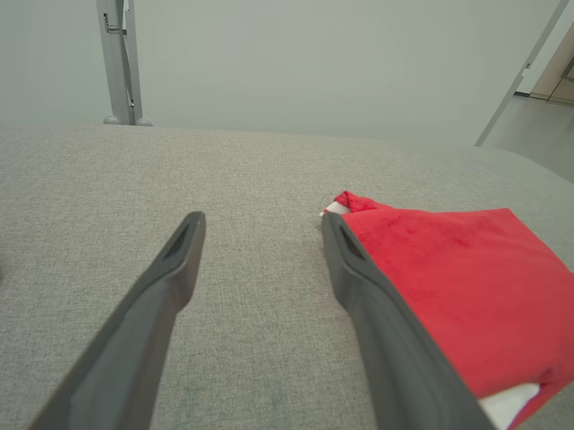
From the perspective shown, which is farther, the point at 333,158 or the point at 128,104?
the point at 128,104

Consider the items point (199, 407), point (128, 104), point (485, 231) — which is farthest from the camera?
point (128, 104)

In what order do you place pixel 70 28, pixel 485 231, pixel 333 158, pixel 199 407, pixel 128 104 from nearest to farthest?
pixel 199 407 → pixel 485 231 → pixel 333 158 → pixel 70 28 → pixel 128 104

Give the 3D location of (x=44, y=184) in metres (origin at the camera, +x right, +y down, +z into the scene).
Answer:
(-0.210, -0.026, 0.225)

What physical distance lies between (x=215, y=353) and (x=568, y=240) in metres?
0.389

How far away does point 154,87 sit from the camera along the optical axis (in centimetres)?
57.7

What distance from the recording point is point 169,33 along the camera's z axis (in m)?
0.520

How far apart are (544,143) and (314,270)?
2.920m

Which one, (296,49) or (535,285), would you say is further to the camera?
(296,49)

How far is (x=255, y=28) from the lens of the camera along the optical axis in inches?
21.70

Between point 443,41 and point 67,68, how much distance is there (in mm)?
789

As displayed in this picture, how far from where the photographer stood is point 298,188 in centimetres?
29.4

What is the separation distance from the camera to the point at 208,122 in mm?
651

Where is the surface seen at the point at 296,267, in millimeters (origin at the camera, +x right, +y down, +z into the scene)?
(7, 39, 217)

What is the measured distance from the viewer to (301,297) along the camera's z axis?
20.1cm

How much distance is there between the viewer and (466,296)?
8.16 inches

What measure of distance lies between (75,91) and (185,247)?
0.661 m

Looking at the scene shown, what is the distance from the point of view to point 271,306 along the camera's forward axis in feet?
0.623

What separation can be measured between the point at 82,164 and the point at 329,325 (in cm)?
26.4

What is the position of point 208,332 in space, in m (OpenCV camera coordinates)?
(-0.046, 0.069, 0.169)

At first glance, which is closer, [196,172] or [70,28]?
[196,172]

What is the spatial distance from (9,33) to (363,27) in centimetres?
68.0

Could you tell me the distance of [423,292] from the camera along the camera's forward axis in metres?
0.201
